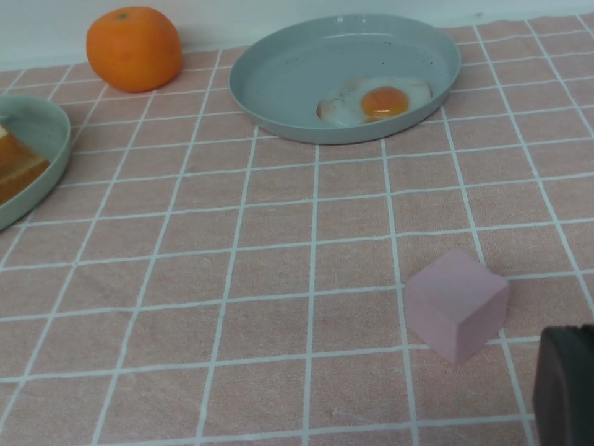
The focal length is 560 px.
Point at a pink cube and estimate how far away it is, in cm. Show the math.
Location: (455, 293)
Edges: (421, 271), (493, 336)
Span in pixels = sqrt((493 - 421)**2 + (336 - 271)**2) = 97 px
Physical span ~ 4.7 cm
Distance = focal length * physical span / span in pixels = 560 * 4.7 / 97 = 27.1 cm
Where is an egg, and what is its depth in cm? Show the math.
Location: (370, 100)
Edges: (316, 108), (431, 89)
Span in pixels = sqrt((431 - 316)**2 + (108 - 89)**2) = 117 px
Physical span ~ 9.1 cm
Distance = focal length * physical span / span in pixels = 560 * 9.1 / 117 = 43.6 cm
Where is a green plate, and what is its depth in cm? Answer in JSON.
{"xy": [31, 116], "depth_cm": 46.6}
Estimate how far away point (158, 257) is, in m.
0.341
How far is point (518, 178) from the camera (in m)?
0.364
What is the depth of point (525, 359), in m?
0.266
